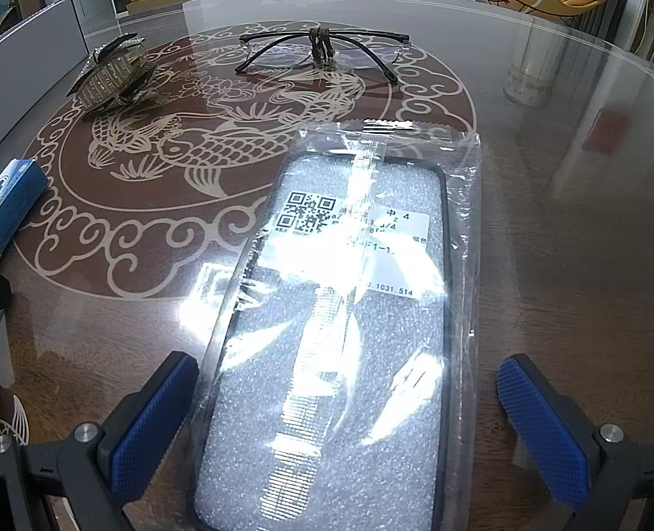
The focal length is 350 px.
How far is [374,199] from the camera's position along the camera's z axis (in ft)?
0.483

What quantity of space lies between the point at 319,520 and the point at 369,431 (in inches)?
1.23

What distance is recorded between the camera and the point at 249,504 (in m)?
0.085

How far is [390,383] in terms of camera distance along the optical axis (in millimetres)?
106

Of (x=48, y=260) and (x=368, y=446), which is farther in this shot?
(x=48, y=260)

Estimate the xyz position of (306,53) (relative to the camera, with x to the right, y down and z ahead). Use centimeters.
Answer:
(-1.9, -17.9, 26.3)

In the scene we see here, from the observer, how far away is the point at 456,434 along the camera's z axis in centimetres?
9.6

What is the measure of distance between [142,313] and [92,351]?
0.029 m

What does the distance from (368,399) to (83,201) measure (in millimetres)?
190

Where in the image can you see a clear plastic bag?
(341, 332)

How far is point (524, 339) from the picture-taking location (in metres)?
0.119

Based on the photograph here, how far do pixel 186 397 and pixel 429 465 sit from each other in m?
0.077

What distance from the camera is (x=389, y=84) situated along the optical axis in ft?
0.736

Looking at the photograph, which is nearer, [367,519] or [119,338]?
[367,519]

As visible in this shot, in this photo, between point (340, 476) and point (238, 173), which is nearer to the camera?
point (340, 476)

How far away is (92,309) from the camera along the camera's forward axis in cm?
13.4

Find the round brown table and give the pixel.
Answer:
(600,263)

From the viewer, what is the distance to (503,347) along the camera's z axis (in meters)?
0.118

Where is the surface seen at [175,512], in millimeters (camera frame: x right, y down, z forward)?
(-51, 82, 90)
